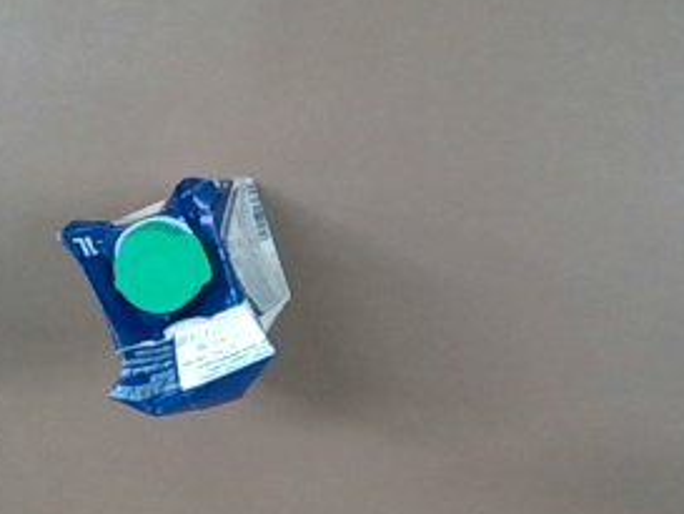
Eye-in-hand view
[request] What distance separates the milk at (x=174, y=294) from the camera? (Unit: centimetres) Digits only.
[reply] 33.2
[request] Is the separation between the point at (x=336, y=89) and the camera under 100 centimetres? (yes/no)
[reply] yes
[request] Which sits closer to the camera, the point at (x=131, y=294) or the point at (x=364, y=460), in this frame?
[reply] point at (x=131, y=294)
[request] Estimate, in the real 3D scene, the distance from the point at (x=427, y=176) to the milk at (x=174, y=294). (Unit: centimetres) Digits only.
[reply] 23.8
